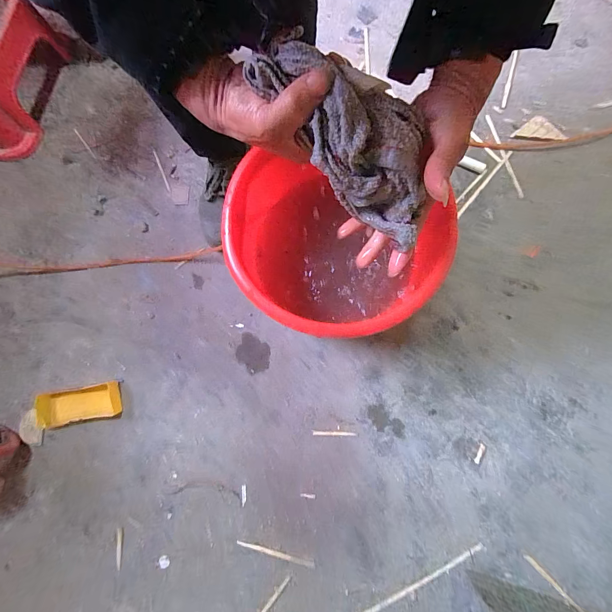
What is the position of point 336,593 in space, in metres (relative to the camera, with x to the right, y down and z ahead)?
(0.054, 0.507, 0.559)

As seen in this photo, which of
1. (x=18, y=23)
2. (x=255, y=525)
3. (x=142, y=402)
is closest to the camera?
(x=255, y=525)

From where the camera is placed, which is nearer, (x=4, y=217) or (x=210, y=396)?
(x=210, y=396)

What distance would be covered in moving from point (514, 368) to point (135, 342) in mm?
784

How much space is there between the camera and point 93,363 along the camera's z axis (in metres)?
0.658

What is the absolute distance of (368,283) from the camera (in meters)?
0.490

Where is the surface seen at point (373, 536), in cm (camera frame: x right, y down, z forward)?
(12.3, 42.2, 57.9)

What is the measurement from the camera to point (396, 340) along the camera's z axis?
0.658 m

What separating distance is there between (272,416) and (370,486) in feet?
0.742

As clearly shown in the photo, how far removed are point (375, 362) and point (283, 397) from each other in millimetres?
199

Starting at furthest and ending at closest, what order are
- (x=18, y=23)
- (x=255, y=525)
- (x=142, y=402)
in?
(x=18, y=23) → (x=142, y=402) → (x=255, y=525)

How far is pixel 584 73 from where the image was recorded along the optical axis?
820 mm

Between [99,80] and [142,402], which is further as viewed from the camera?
[99,80]

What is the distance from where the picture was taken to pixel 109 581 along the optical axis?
0.575 meters

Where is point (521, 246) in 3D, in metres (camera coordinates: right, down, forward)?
(0.473, -0.130, 0.697)

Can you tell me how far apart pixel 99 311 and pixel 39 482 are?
343mm

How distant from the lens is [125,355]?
0.660m

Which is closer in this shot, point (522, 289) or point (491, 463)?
point (491, 463)

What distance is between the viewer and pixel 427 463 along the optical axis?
0.603m

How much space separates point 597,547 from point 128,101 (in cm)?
141.3

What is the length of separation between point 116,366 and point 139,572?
0.379m

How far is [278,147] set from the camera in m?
0.284

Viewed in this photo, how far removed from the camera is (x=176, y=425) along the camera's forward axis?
631 mm
